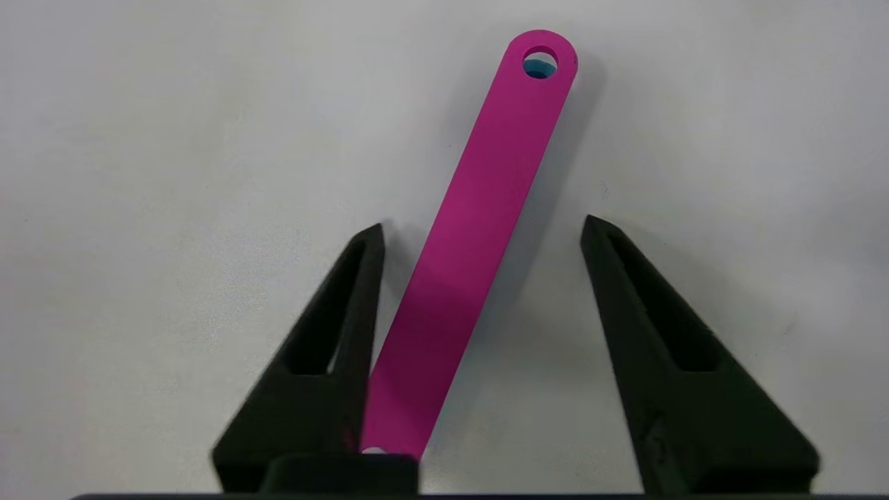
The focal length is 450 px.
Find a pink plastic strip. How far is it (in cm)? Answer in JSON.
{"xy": [439, 310], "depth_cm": 11.8}
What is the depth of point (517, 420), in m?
0.13
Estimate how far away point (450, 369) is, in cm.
11.6
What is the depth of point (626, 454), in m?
0.12
